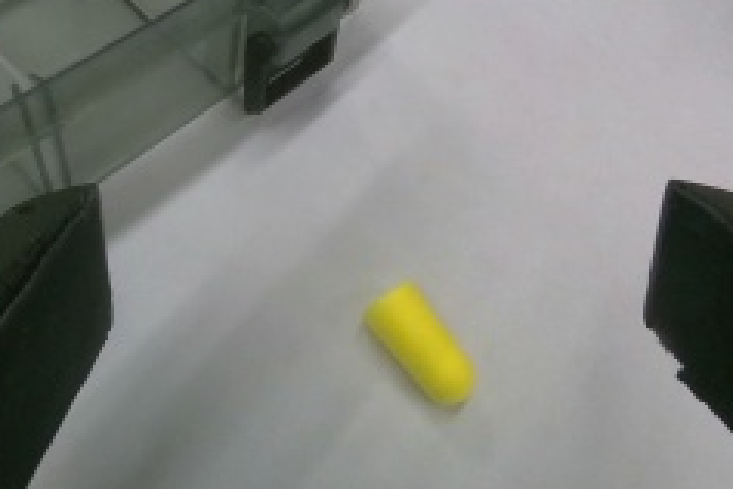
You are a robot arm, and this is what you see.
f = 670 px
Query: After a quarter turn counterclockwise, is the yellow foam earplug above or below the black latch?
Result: Above
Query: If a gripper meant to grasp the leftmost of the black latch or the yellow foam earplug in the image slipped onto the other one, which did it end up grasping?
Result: The yellow foam earplug
